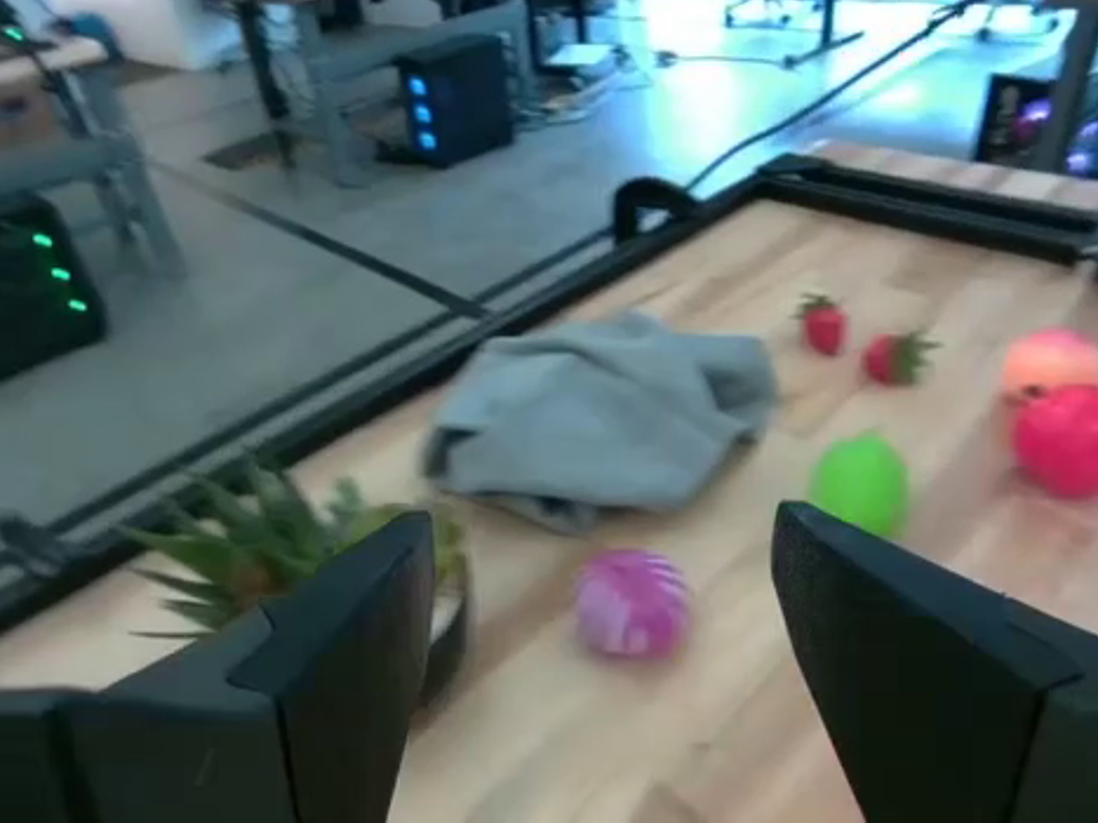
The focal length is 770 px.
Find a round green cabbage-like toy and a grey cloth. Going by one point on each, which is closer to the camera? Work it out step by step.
Round green cabbage-like toy: at (859, 483), depth ≈ 39.1 cm
Grey cloth: at (598, 412), depth ≈ 45.4 cm
Compare the depths: 39.1 < 45.4
Closer: round green cabbage-like toy
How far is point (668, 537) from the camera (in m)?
0.431
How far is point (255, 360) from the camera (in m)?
2.382
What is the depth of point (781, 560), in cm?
10.2
